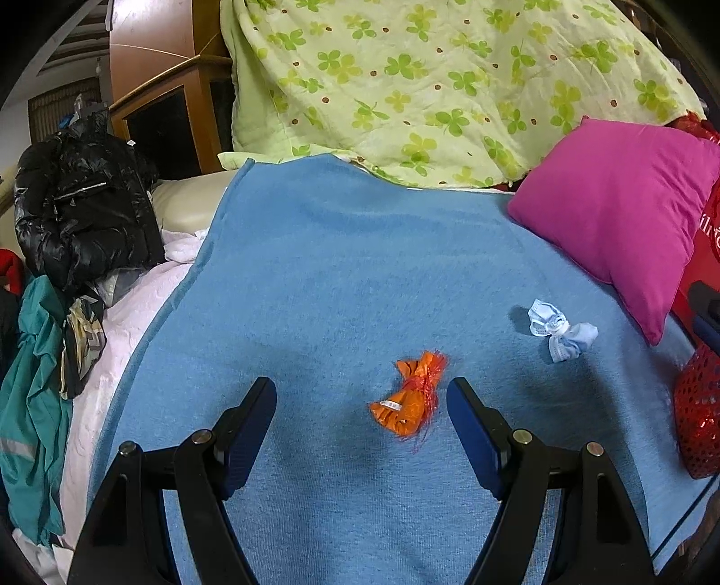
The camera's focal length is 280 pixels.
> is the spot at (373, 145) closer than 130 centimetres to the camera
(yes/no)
Yes
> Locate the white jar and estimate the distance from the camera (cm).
Not in the image
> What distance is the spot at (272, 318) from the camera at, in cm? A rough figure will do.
About 30 centimetres
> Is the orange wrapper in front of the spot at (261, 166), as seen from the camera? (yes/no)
Yes
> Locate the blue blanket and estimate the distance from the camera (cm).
(338, 279), 34 centimetres
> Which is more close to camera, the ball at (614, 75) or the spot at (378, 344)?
No ball in this image
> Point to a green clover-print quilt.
(428, 76)
